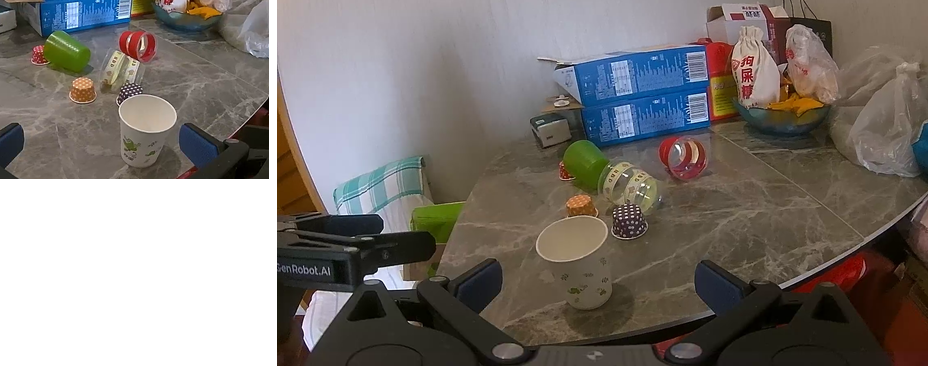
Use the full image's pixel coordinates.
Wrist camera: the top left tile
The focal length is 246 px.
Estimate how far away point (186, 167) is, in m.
0.310
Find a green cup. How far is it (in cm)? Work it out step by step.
Location: (66, 50)
Endpoints: (46, 40), (85, 67)
Size in the image = sqrt((85 - 46)^2 + (67 - 40)^2) = 47 px
Physical size: about 10.1 cm
Distance = focal length * physical size / size in the image = 246 * 10.1 / 47 = 52.9 cm
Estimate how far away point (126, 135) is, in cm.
28.6
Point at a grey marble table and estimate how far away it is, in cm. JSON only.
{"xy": [22, 99], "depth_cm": 43.3}
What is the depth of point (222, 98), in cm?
45.3
